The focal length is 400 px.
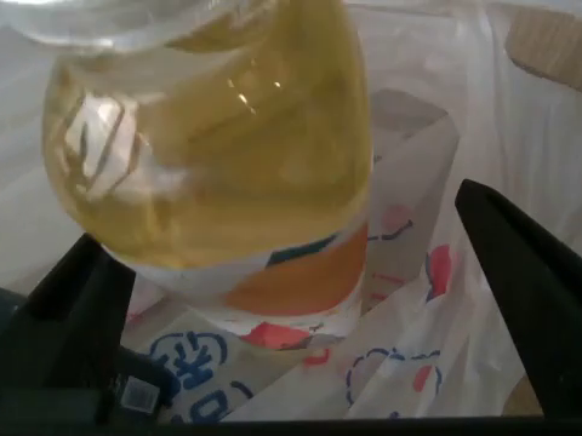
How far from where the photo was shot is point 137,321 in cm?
18.5

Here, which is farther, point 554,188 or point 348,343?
point 348,343

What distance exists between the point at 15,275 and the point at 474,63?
22.7 cm

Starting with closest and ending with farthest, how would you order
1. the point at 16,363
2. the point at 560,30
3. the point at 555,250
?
the point at 16,363
the point at 555,250
the point at 560,30

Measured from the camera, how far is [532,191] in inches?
5.53

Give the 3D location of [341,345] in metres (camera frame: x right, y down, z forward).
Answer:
(0.022, 0.056, 0.175)

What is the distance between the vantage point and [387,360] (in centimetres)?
16.6

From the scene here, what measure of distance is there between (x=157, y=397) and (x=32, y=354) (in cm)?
10.8

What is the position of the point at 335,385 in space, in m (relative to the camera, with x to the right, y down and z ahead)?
(0.018, 0.069, 0.165)

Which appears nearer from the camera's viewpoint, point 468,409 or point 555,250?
point 555,250

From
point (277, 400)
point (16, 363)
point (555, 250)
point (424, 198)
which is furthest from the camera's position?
point (424, 198)

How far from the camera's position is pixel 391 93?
211 millimetres

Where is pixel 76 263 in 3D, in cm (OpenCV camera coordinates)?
(-4.6, 1.0, 8.3)

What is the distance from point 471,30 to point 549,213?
0.075 meters

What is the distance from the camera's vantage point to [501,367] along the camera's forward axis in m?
0.135

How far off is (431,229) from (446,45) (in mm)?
81

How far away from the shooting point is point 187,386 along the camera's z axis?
16.9 cm

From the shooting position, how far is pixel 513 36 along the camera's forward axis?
0.473 feet

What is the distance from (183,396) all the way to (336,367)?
0.066 metres

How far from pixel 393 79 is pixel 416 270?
0.095m

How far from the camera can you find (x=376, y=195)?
210 mm

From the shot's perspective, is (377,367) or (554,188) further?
(377,367)

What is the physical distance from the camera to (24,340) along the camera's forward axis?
6.6 cm
